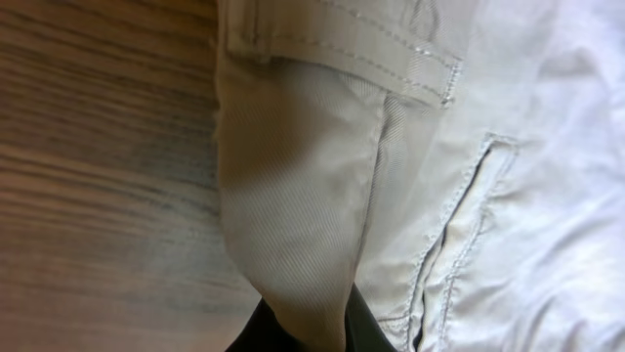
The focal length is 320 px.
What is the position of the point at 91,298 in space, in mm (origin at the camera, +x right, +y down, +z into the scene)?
(-116, 63, 163)

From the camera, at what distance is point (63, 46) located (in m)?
0.114

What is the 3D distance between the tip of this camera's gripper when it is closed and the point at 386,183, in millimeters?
81

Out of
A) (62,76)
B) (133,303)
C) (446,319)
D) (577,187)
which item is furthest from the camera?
(446,319)

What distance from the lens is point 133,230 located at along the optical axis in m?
0.150

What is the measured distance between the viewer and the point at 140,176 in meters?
0.139

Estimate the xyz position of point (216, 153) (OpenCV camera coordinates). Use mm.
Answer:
(-43, -11, 139)

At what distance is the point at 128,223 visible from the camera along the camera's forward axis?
0.148 meters

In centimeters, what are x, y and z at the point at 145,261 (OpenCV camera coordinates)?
(-8.5, 4.2, 15.9)

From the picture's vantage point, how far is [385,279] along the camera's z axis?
188mm

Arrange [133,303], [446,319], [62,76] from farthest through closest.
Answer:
1. [446,319]
2. [133,303]
3. [62,76]

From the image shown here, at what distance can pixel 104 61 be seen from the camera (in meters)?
0.118

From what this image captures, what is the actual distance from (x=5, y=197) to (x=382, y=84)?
0.557ft

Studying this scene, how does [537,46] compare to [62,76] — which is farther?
[537,46]

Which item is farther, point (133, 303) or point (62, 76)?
point (133, 303)

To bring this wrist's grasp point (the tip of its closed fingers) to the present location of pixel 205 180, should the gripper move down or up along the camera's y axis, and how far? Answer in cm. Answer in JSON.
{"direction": "up", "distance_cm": 3.2}

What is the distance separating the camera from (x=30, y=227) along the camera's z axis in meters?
0.142

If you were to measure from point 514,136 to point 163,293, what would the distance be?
0.206 meters

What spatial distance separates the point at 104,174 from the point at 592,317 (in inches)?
13.41

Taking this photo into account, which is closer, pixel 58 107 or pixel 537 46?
pixel 58 107

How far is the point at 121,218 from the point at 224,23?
0.099 m

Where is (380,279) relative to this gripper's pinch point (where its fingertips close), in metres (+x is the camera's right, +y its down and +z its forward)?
(0.040, 0.027, 0.092)

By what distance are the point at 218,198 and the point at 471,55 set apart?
135mm

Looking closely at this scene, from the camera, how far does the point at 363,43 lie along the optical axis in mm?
131

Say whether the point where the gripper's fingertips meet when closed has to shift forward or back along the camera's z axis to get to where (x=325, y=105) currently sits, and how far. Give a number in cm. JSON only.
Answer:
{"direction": "forward", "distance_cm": 3.7}

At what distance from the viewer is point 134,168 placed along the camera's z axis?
137mm

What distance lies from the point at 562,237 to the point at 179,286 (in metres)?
0.237
